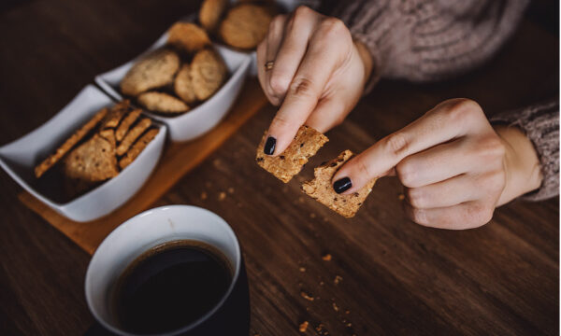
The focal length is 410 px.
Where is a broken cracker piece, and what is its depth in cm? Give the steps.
Position in the image: (292, 154)
Edges: (265, 169), (324, 135)
Span in pixels = √((324 - 265)² + (169 - 135)²) = 68 px
Real span ≈ 4.7 cm
Distance = focal length × real span / span in pixels = 410 × 4.7 / 68 = 28.3 cm
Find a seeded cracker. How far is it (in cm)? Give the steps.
Position in the image: (69, 144)
Edges: (35, 175), (107, 109)
Span in pixels = √((107 - 35)² + (175 - 109)²) = 98 px
Real span ≈ 7.5 cm
Distance = focal length × real span / span in pixels = 410 × 7.5 / 98 = 31.4 cm
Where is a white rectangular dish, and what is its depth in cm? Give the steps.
Position in the image: (200, 112)
Edges: (99, 86), (239, 91)
Span in pixels = √((239 - 99)² + (91 - 86)²) = 140 px
Real span ≈ 12.3 cm
Distance = focal length × real span / span in pixels = 410 × 12.3 / 140 = 36.0 cm
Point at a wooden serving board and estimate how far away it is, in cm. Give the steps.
Position in the image: (158, 177)
Edges: (64, 233), (265, 101)
Span in pixels = √((265 - 64)² + (233 - 101)²) = 240 px
Real span ≈ 20.6 cm
Distance = focal length × real span / span in pixels = 410 × 20.6 / 240 = 35.2 cm
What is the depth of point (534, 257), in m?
0.31
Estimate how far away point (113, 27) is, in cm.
45.7
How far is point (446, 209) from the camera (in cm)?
29.5
